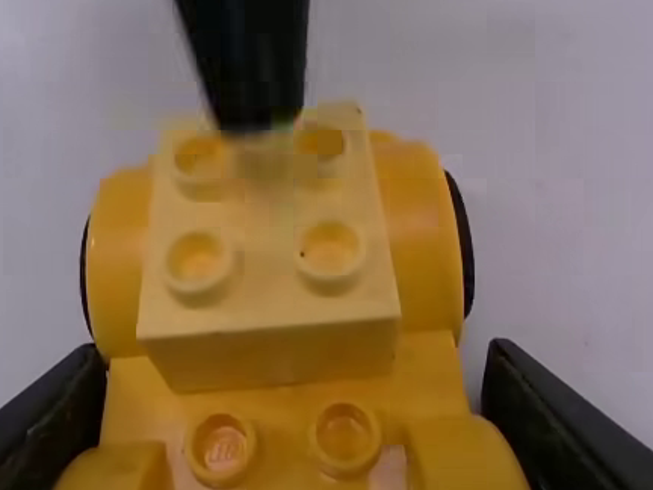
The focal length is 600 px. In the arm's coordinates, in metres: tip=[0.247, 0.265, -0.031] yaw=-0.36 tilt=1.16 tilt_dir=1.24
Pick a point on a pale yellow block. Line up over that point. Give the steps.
Pale yellow block: at (266, 321)
Spot straight below the gripper: (299, 378)
Error right in the image ≈ -0.002 m
Error up in the image ≈ -0.003 m
Image right, in the arm's axes = (cos(yaw), sin(yaw)) = (cos(-0.36), sin(-0.36)) = (0.936, -0.352)
Image up, in the arm's axes = (-sin(yaw), cos(yaw)) = (0.352, 0.936)
Move = error right × image right + error up × image up = -0.002 × (0.936, -0.352) + (-0.003) × (0.352, 0.936) = (-0.003, -0.002) m
Goal = tip + move = (0.247, 0.265) + (-0.003, -0.002) = (0.244, 0.263) m
Length of the move = √((-0.003)² + (-0.002)²) = 0.004 m
Lined up to begin with (within 0.02 m)? 0.004 < 0.02, so yes
